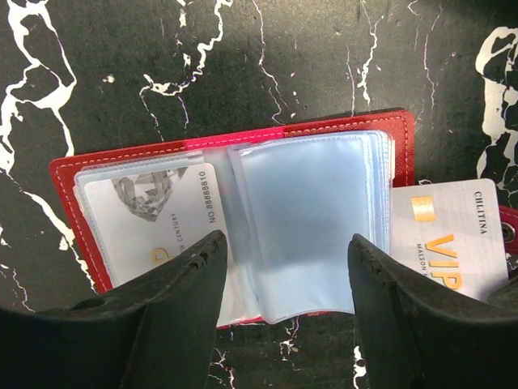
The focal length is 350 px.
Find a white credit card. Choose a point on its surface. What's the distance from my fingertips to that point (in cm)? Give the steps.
Where the fingertips would meet: at (285, 239), depth ≈ 14.9 cm
White credit card: at (447, 239), depth ≈ 14.8 cm
Forward = object depth − fingertip depth = 14.8 − 14.9 = -0.1 cm
Right of the fingertips ≈ 6.8 cm
Down from the fingertips ≈ 0.0 cm
Total distance = √(forward² + right² + down²) = √((-0.1)² + 6.8² + 0.0²) = 6.8 cm
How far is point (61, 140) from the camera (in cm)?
14.7
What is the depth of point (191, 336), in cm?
9.7
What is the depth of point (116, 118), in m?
0.146
